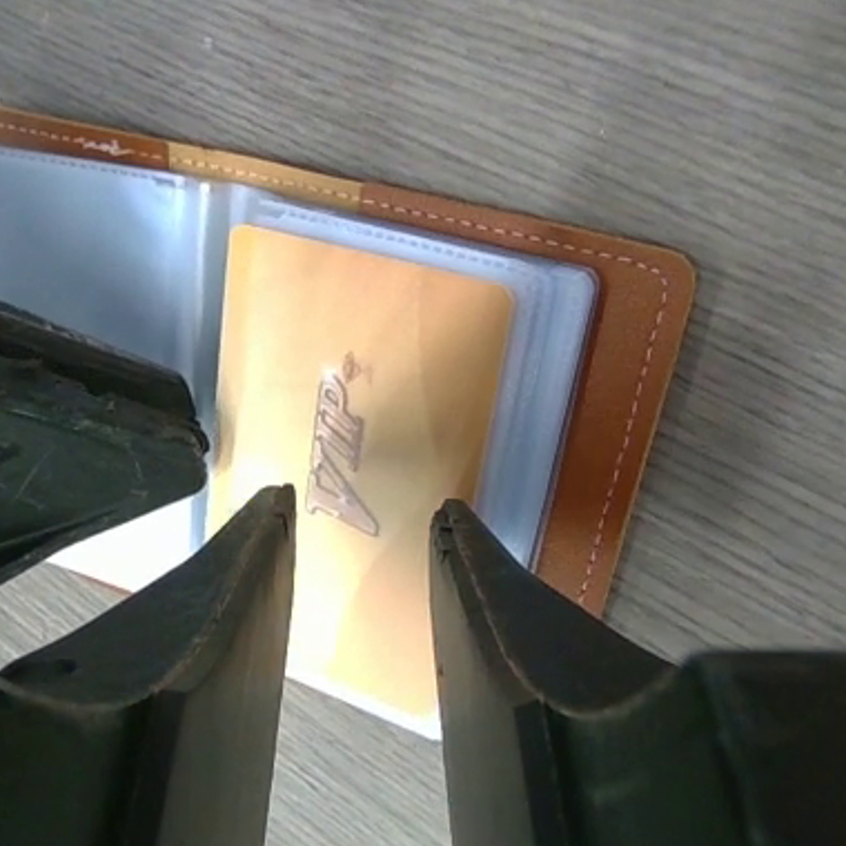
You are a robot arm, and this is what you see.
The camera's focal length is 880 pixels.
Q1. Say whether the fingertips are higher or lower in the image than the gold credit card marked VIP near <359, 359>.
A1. Lower.

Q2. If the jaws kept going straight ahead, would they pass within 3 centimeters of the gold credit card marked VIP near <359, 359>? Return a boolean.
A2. True

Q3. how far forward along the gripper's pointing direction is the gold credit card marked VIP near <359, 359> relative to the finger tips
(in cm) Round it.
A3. Approx. 2 centimeters.

